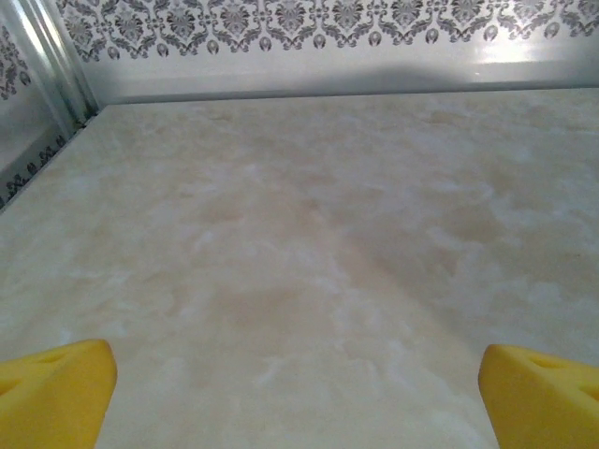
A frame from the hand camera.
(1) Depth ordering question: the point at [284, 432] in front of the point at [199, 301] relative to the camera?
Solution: Yes
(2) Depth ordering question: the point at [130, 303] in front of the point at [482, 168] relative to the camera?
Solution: Yes
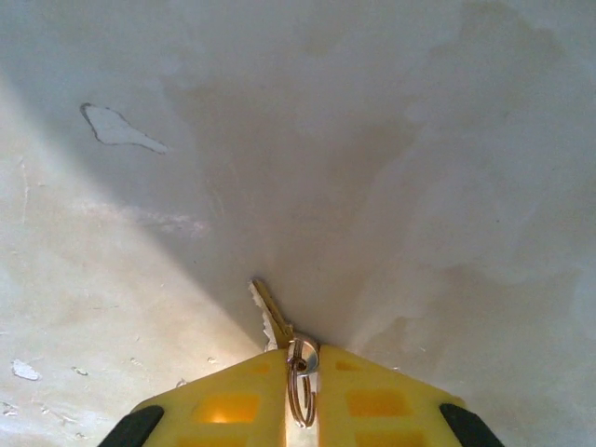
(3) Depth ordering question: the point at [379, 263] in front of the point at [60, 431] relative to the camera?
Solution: Yes
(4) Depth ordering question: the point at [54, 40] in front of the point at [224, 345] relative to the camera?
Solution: Yes
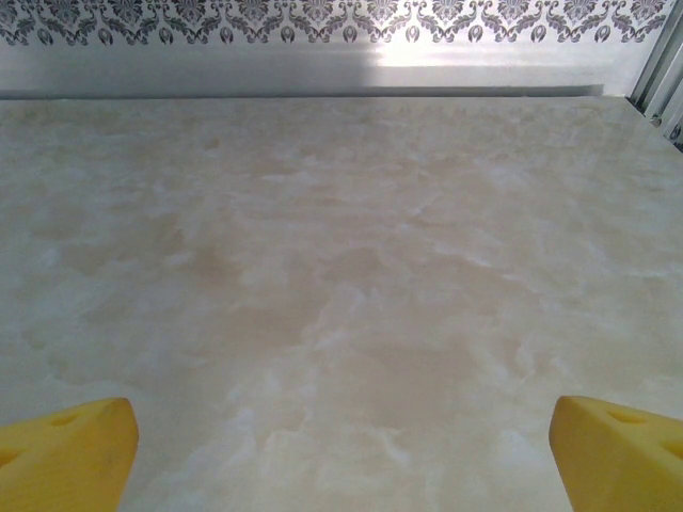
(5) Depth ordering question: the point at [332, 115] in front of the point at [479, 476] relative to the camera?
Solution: No
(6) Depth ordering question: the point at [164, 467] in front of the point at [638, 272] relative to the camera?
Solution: Yes
